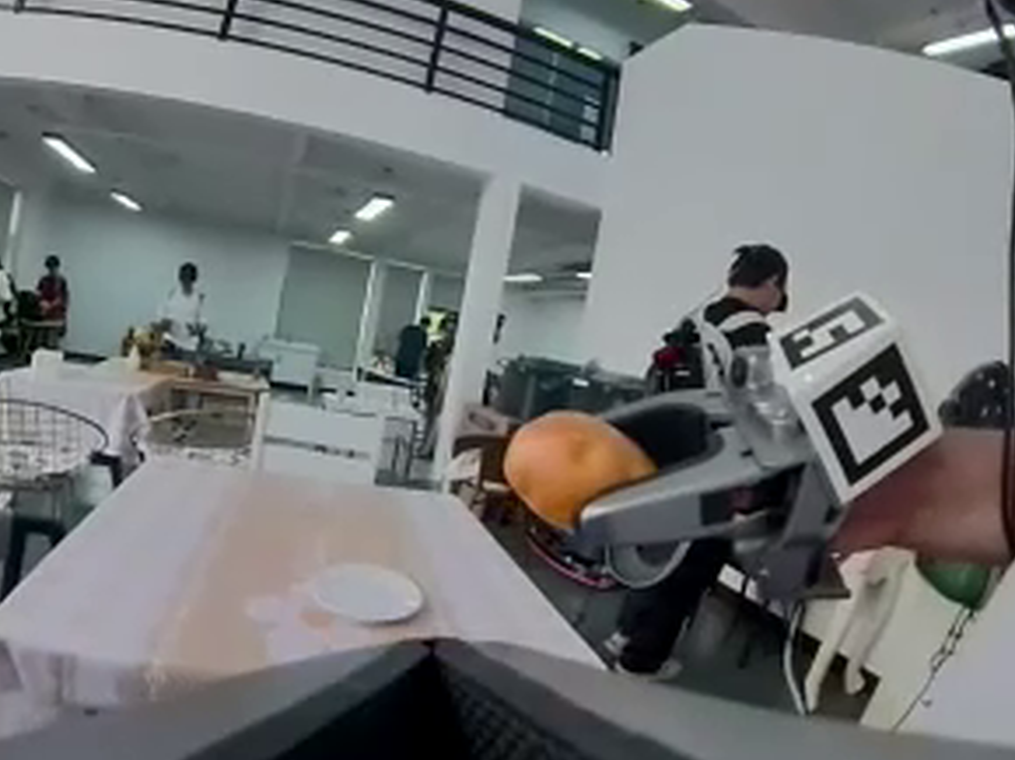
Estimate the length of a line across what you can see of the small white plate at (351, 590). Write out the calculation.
Actual span ≈ 14.8 cm
Edge pixels: (313, 593), (421, 593)
Span in pixels = 421 - 313 = 108 px
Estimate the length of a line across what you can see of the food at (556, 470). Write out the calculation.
Actual span ≈ 6.4 cm
Edge pixels: (520, 494), (617, 431)
Span in pixels = √((617 - 520)² + (494 - 431)²) = 116 px
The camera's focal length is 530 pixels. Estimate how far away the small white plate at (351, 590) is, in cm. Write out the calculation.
Depth = focal length × actual span / span in pixels = 530 × 14.8 / 108 = 72.6 cm
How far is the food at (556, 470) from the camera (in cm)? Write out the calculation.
Depth = focal length × actual span / span in pixels = 530 × 6.4 / 116 = 29.2 cm
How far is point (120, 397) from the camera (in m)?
1.975
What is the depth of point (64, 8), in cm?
271.0
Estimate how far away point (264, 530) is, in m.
0.837
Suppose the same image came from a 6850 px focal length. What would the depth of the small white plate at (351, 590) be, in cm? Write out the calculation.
Depth = focal length × actual span / span in pixels = 6850 × 14.8 / 108 = 938.7 cm
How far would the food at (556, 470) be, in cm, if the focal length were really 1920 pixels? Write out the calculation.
Depth = focal length × actual span / span in pixels = 1920 × 6.4 / 116 = 105.9 cm
